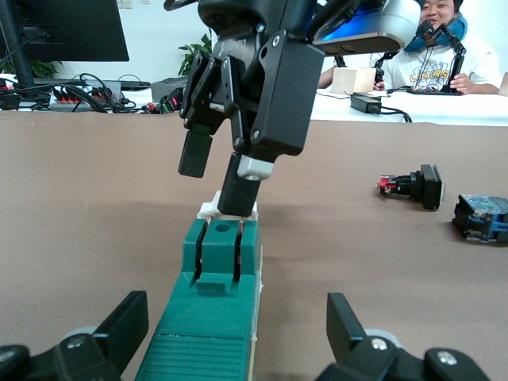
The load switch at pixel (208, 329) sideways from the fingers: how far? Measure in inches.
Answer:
0.4 inches to the left
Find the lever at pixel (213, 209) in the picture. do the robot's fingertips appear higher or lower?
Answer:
lower
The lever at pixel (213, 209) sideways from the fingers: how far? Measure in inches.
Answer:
0.7 inches to the left
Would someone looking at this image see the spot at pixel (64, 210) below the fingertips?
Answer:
no
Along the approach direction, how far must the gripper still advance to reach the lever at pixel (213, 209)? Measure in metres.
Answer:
~0.039 metres
